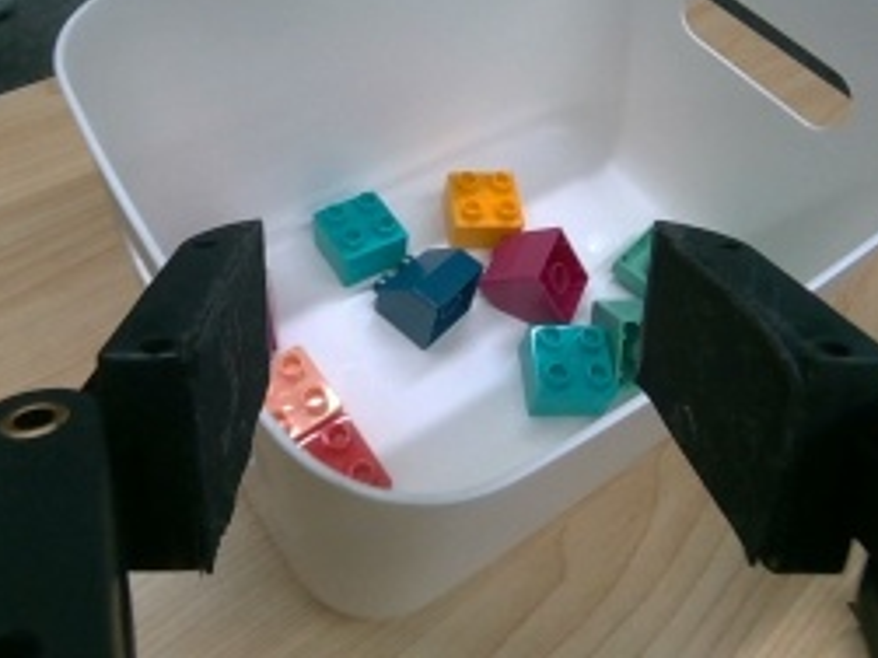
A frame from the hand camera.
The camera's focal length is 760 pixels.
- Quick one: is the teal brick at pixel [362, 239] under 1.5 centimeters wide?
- No.
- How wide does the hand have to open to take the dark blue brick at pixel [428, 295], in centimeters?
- Roughly 4.2 centimeters.
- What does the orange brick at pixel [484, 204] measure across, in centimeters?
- Probably around 3.5 centimeters.
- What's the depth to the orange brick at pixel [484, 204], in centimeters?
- It's about 34.5 centimeters away.
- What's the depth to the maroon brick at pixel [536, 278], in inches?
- It's 12.3 inches away.
